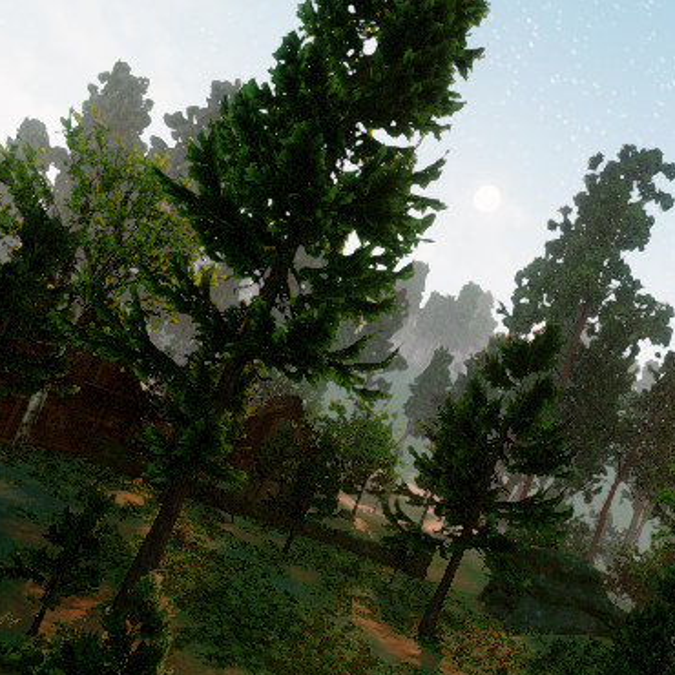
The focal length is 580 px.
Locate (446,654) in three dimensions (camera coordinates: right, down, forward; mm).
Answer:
(4431, 12893, 21893)

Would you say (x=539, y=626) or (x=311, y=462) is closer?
(x=311, y=462)

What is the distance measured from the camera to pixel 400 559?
1224 inches

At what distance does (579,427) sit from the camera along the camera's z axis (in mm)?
63809

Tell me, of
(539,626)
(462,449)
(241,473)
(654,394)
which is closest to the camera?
(241,473)

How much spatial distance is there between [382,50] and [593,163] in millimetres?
71321

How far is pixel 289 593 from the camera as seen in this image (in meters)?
21.9

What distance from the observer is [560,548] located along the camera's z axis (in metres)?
63.0

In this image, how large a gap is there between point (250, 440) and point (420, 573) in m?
17.3

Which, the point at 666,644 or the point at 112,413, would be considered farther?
the point at 112,413

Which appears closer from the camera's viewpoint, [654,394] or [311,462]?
[311,462]

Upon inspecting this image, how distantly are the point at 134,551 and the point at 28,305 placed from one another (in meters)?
8.72

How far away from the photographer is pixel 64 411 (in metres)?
29.0

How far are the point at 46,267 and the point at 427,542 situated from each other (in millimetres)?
17209

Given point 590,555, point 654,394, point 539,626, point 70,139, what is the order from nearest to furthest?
point 70,139 → point 539,626 → point 590,555 → point 654,394

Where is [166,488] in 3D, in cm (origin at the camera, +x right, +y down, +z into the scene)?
(-786, 714, 2666)

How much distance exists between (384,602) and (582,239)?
59.2 m

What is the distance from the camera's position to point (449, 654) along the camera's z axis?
2186cm

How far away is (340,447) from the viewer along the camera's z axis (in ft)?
92.1

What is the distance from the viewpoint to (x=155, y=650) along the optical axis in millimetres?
7824

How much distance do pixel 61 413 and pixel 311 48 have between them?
21.6 metres

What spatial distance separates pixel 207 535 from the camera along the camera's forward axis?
24528 mm

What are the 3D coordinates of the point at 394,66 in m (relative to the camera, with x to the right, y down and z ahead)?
(1.59, -7.01, 16.71)
